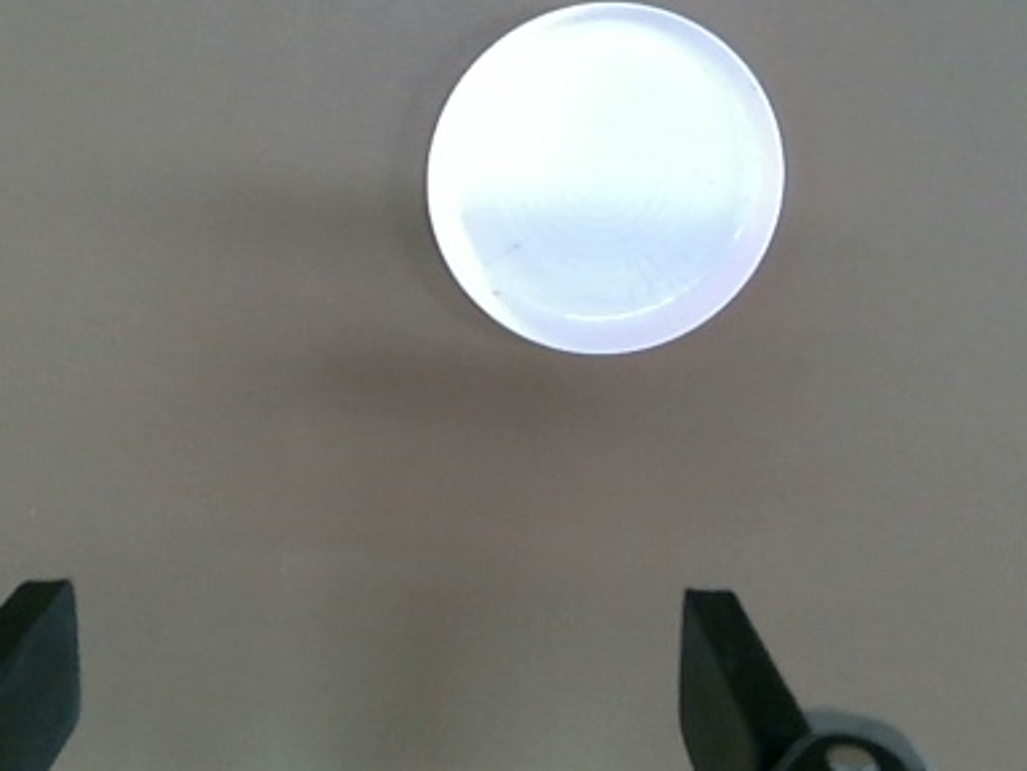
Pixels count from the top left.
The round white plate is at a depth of 54 centimeters.
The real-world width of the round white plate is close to 18 centimeters.
